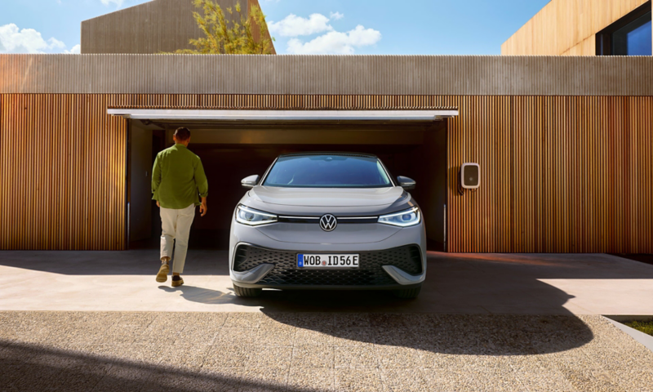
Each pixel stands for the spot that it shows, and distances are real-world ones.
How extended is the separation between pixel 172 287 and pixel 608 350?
3921mm

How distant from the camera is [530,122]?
24.7 ft

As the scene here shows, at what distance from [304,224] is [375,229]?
564 mm

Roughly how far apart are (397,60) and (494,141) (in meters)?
2.23

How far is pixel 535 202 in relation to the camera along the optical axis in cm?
747

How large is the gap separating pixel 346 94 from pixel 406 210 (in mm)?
4425

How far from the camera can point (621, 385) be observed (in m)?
2.33

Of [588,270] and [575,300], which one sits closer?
[575,300]

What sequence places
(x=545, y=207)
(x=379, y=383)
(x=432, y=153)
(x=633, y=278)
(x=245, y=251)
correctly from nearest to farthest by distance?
(x=379, y=383)
(x=245, y=251)
(x=633, y=278)
(x=545, y=207)
(x=432, y=153)

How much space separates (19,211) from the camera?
24.0ft

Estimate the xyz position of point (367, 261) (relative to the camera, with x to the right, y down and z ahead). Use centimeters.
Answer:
(32, 52, 334)

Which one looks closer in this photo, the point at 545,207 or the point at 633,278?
the point at 633,278

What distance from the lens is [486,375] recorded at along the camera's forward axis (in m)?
2.43

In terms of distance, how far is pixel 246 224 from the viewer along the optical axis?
352cm

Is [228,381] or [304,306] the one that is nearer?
[228,381]

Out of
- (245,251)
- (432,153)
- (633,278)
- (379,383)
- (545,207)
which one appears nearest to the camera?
(379,383)

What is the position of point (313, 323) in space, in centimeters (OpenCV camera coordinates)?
(-10, 100, 332)

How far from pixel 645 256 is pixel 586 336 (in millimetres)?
5506

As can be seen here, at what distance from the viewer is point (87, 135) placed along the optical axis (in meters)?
7.37

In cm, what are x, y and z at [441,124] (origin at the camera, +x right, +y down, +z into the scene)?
(228, -142, 844)

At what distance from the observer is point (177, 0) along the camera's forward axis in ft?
63.5

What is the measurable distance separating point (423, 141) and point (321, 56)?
16.4 ft

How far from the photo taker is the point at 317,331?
3.13m
